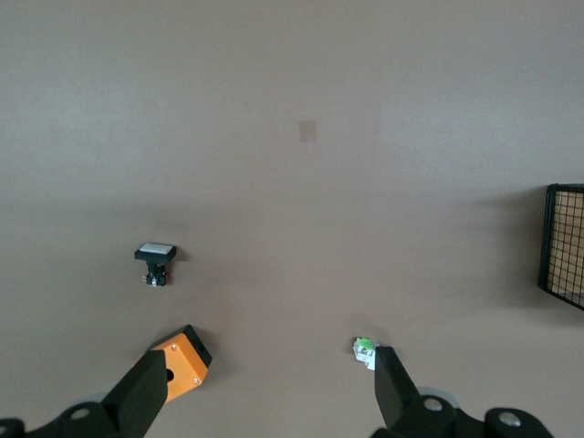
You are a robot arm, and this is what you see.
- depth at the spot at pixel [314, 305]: 54.2 centimetres
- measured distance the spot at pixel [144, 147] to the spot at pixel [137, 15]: 17.7 centimetres
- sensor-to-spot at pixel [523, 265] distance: 52.6 centimetres
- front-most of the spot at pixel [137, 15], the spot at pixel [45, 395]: the spot at pixel [137, 15]
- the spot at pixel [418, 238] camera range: 52.2 centimetres
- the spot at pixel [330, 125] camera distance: 49.8 centimetres
